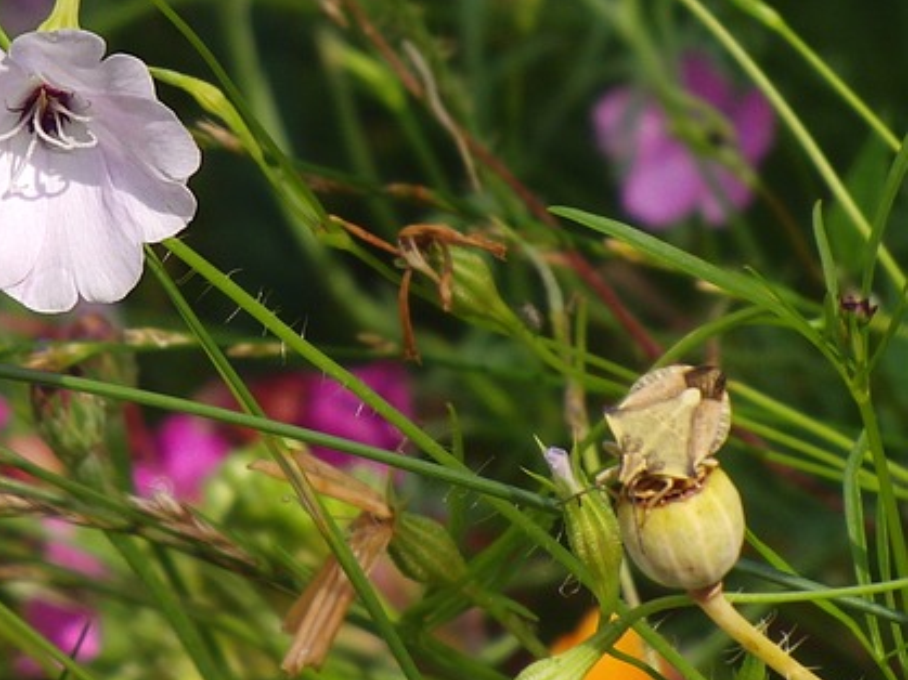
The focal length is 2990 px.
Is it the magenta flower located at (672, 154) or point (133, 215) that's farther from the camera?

The magenta flower located at (672, 154) sits farther back.

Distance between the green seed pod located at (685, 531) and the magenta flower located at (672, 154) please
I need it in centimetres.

approx 16.6 centimetres

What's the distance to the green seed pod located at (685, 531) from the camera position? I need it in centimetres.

The depth is 20.6 centimetres.

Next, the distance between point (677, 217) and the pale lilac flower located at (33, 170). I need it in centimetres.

My estimate is 14.5 centimetres.

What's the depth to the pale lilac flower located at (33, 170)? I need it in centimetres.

Maybe 23.5 centimetres.

